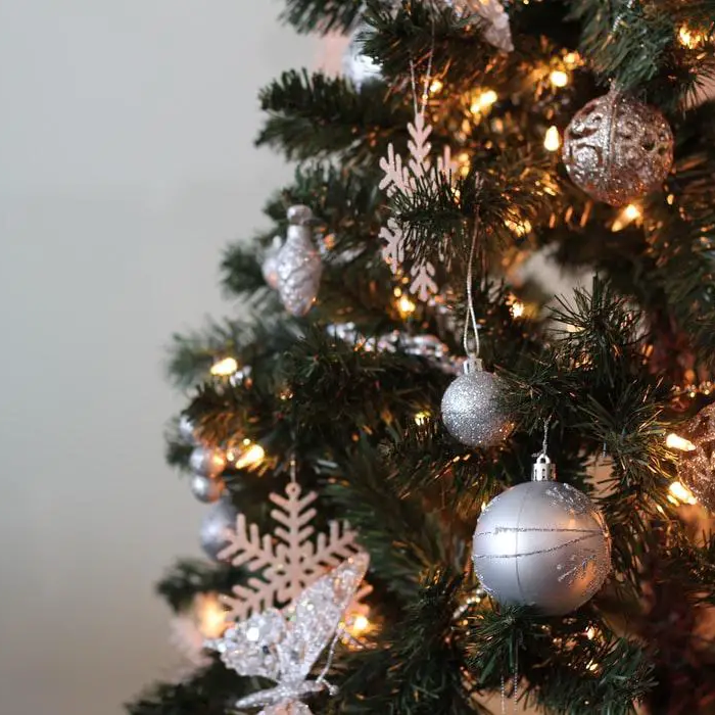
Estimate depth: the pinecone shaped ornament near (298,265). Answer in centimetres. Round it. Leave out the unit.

90

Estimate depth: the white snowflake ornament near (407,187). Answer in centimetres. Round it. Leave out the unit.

79

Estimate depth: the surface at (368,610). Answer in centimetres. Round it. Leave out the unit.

94

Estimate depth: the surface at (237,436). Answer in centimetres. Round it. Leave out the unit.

92

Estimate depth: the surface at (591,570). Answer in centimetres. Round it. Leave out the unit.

72

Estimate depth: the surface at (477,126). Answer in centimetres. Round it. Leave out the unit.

89

